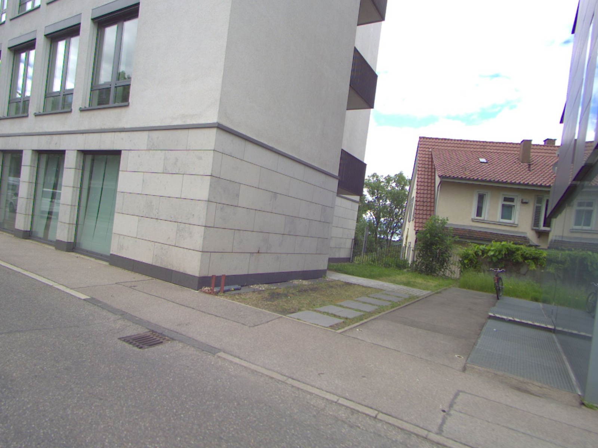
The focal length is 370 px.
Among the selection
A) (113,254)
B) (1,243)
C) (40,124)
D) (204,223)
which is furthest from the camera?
(40,124)

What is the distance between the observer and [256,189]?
8708 mm

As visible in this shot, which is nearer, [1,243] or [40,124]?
[1,243]

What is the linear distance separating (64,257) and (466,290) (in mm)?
13154

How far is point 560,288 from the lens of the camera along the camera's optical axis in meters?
14.4

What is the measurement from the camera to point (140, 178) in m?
8.54

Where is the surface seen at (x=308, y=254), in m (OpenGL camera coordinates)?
(0.29, -0.89, -11.29)

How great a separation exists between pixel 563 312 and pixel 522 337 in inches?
237

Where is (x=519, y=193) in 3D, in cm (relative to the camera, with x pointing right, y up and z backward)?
(1221, 164, -2115)

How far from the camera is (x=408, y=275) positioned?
54.8 ft

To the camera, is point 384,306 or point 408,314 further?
point 384,306

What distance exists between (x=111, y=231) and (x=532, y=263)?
1613 cm

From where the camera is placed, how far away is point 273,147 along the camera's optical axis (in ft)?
29.6

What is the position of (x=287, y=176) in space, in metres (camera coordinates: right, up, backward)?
(-0.31, 1.20, -9.82)

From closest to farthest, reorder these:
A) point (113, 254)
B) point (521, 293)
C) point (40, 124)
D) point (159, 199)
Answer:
point (159, 199) → point (113, 254) → point (40, 124) → point (521, 293)

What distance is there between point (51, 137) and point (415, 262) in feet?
54.2

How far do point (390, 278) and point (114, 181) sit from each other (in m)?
10.5

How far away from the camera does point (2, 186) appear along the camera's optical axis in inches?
511

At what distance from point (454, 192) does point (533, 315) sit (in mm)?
13675

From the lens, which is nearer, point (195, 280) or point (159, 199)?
point (195, 280)

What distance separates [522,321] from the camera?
8873 mm

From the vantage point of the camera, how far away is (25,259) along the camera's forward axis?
8231mm

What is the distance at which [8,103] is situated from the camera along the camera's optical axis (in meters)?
13.0
